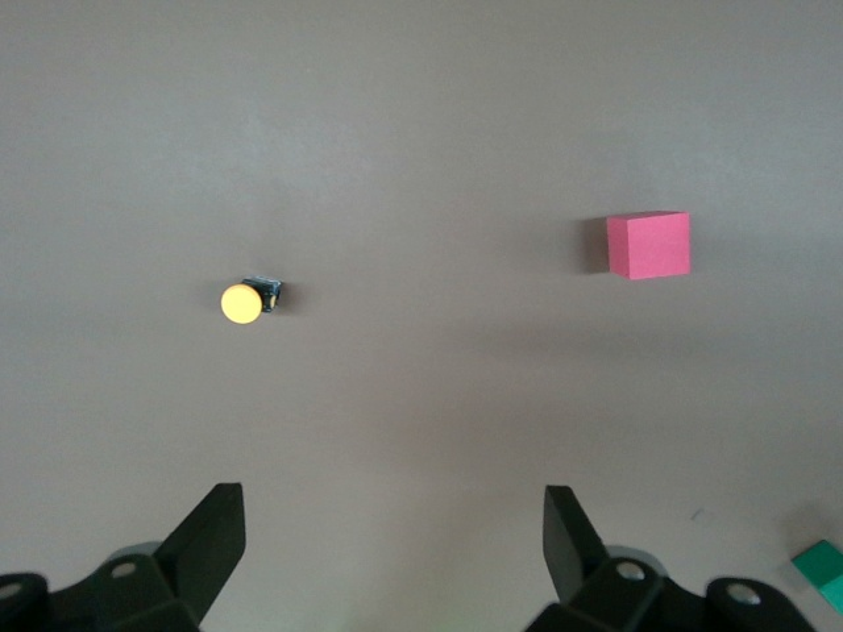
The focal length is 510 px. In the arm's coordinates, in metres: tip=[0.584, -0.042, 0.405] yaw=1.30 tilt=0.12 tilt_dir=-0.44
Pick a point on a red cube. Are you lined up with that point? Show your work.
Red cube: at (648, 242)
Spot straight below the gripper: (423, 302)
Error right in the picture ≈ 0.219 m
Error up in the picture ≈ 0.065 m
Picture right, in the arm's axes = (cos(yaw), sin(yaw)) = (cos(1.30), sin(1.30)) = (0.267, 0.964)
Picture up, in the arm's axes = (-sin(yaw), cos(yaw)) = (-0.964, 0.267)
Move = error right × picture right + error up × picture up = 0.219 × (0.267, 0.964) + 0.065 × (-0.964, 0.267) = (-0.004, 0.228) m
New position = tip + move = (0.584, -0.042) + (-0.004, 0.228) = (0.580, 0.186) m
Length of the move = √((-0.004)² + 0.228²) = 0.228 m
Lined up (within 0.02 m)? 0.228 ≥ 0.02, so no
